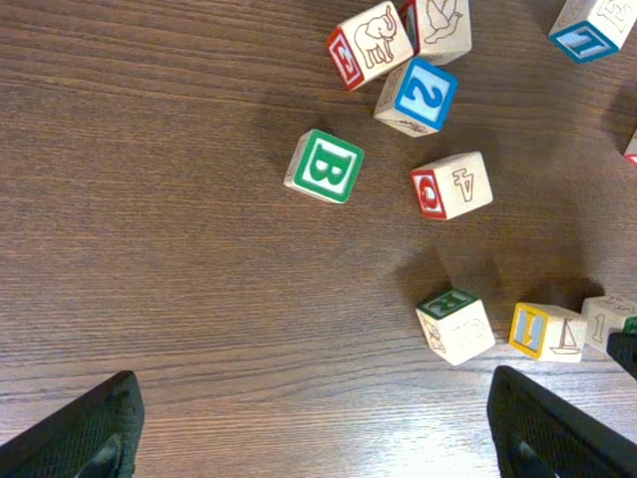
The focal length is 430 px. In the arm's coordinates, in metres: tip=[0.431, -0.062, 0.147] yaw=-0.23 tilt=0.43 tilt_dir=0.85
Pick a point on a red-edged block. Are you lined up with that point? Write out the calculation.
Red-edged block: at (348, 67)
Where the gripper would land: (257, 277)
Error right in the picture ≈ 0.045 m
Error up in the picture ≈ 0.114 m
Picture right, in the arm's axes = (cos(yaw), sin(yaw)) = (cos(-0.23), sin(-0.23)) = (0.974, -0.228)
Picture up, in the arm's axes = (-sin(yaw), cos(yaw)) = (0.228, 0.974)
Move = error right * picture right + error up * picture up = 0.045 * (0.974, -0.228) + 0.114 * (0.228, 0.974) = (0.070, 0.101) m
Goal = tip + move = (0.431, -0.062) + (0.070, 0.101) = (0.501, 0.039) m
Length of the move = sqrt(0.070^2 + 0.101^2) = 0.123 m
Lined up (within 0.02 m)? 0.123 >= 0.02, so no
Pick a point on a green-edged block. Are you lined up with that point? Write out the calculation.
Green-edged block: at (442, 306)
Where the gripper would land: (257, 277)
Error right in the picture ≈ 0.109 m
Error up in the picture ≈ -0.018 m
Picture right, in the arm's axes = (cos(yaw), sin(yaw)) = (cos(-0.23), sin(-0.23)) = (0.974, -0.228)
Picture up, in the arm's axes = (-sin(yaw), cos(yaw)) = (0.228, 0.974)
Move = error right * picture right + error up * picture up = 0.109 * (0.974, -0.228) + (-0.018) * (0.228, 0.974) = (0.102, -0.042) m
Goal = tip + move = (0.431, -0.062) + (0.102, -0.042) = (0.533, -0.104) m
Length of the move = sqrt(0.102^2 + (-0.042)^2) = 0.110 m
Lined up (within 0.02 m)? 0.110 >= 0.02, so no
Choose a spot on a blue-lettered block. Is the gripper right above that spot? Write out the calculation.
Blue-lettered block: at (418, 92)
Where the gripper would land: (257, 277)
Error right in the picture ≈ 0.080 m
Error up in the picture ≈ 0.101 m
Picture right, in the arm's axes = (cos(yaw), sin(yaw)) = (cos(-0.23), sin(-0.23)) = (0.974, -0.228)
Picture up, in the arm's axes = (-sin(yaw), cos(yaw)) = (0.228, 0.974)
Move = error right * picture right + error up * picture up = 0.080 * (0.974, -0.228) + 0.101 * (0.228, 0.974) = (0.101, 0.080) m
Goal = tip + move = (0.431, -0.062) + (0.101, 0.080) = (0.532, 0.018) m
Length of the move = sqrt(0.101^2 + 0.080^2) = 0.129 m
Lined up (within 0.02 m)? 0.129 >= 0.02, so no
